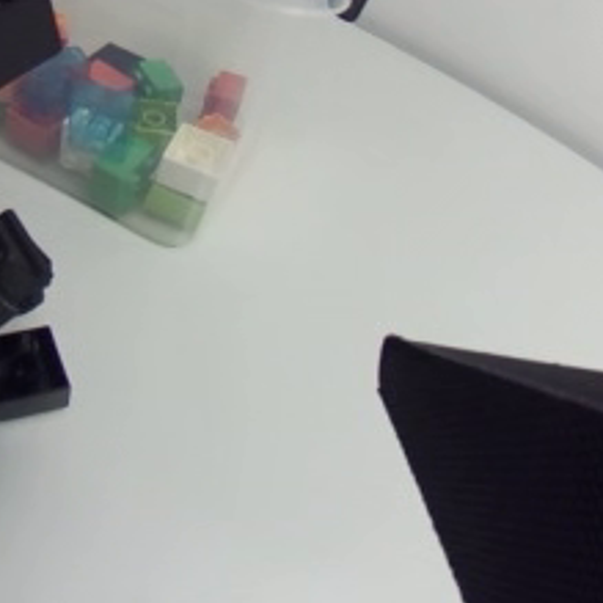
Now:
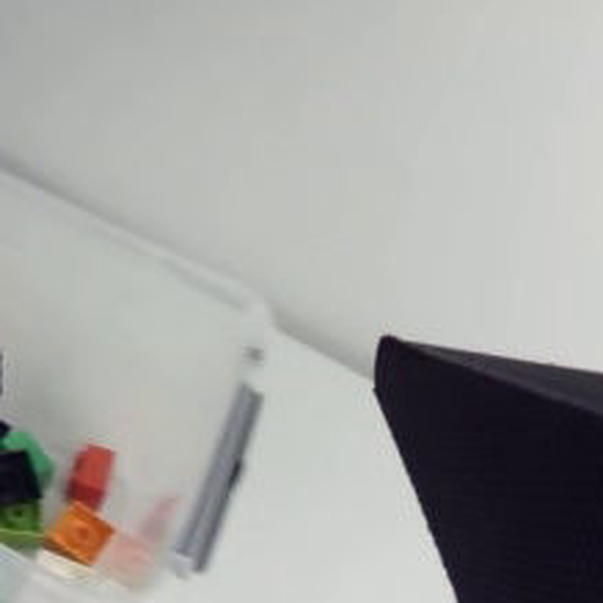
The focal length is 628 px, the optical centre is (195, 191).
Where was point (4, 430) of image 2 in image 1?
[138, 60]
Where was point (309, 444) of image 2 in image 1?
[425, 122]
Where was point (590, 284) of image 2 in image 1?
out of view
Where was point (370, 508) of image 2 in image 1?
[486, 179]
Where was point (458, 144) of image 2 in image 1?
out of view
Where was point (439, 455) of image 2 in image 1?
on the gripper
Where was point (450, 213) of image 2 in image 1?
out of view
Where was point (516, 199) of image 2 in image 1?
out of view
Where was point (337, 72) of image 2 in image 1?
out of view
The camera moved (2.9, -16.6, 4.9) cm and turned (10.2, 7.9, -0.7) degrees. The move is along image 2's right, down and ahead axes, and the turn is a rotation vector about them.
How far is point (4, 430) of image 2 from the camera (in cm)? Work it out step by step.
In image 1: (138, 60)
Lens distortion: too large to triangulate
Depth by eye ≈ 36.2 cm
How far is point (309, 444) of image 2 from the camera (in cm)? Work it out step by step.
In image 1: (425, 122)
Lens distortion: too large to triangulate
Depth by eye ≈ 46.3 cm
